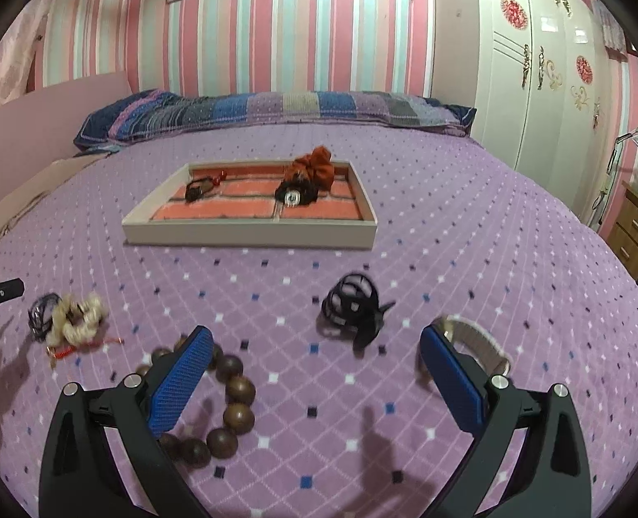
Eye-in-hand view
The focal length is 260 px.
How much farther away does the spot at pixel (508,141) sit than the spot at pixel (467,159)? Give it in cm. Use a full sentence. Along the optical axis, the spot at pixel (508,141) is offset behind the spot at pixel (467,159) by 35 cm.
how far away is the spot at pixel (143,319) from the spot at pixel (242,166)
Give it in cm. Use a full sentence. The distance separating the spot at pixel (242,166) and the spot at pixel (143,319) is roughly 36 cm.
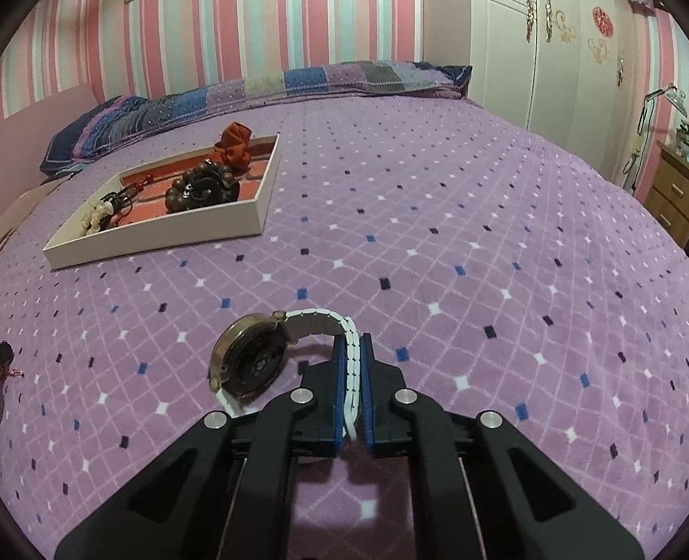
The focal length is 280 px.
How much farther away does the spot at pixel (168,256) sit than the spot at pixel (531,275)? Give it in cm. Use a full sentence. Along the optical axis, the spot at pixel (168,256) is offset behind the spot at pixel (531,275) by 4 cm.
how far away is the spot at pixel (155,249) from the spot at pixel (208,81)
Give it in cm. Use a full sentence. The distance separating the spot at pixel (208,81) and the spot at pixel (155,249) is roughly 167 cm.
